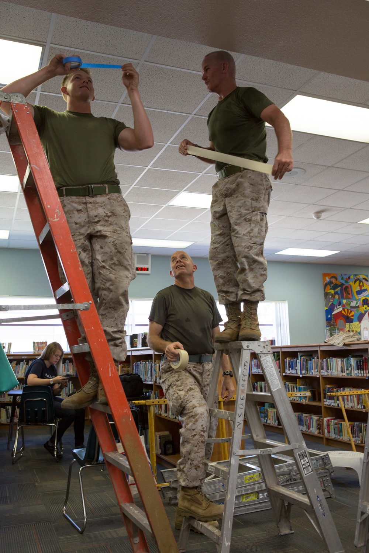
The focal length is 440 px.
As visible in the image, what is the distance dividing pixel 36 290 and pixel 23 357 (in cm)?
175

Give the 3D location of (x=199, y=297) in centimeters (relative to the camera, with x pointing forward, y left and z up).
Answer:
(312, -11, -15)

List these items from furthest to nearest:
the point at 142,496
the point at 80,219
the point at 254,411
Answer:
the point at 254,411
the point at 80,219
the point at 142,496

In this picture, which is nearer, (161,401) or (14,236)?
(161,401)

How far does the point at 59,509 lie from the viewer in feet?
10.00

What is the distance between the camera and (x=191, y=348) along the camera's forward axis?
284 cm

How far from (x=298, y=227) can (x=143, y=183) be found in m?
3.22

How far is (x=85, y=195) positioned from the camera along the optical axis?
1773mm

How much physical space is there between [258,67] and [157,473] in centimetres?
350

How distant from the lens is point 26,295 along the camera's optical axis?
8.49m

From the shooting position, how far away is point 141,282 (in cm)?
933

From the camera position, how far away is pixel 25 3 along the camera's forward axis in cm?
225

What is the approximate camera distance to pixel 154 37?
3.12 m

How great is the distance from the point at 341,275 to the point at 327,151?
6.35 m

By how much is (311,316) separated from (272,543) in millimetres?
8367

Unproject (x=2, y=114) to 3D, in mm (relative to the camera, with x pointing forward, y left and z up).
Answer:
(1630, 678, 605)

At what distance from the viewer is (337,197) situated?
6289 mm

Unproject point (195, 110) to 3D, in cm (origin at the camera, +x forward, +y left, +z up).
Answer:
(407, -10, 155)

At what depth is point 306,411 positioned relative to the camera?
5934mm

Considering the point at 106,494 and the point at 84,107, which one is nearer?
the point at 84,107

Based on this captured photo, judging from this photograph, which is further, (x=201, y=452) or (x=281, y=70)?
(x=281, y=70)

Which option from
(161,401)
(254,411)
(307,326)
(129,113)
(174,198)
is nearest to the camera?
(254,411)

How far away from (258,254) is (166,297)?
1.26 meters
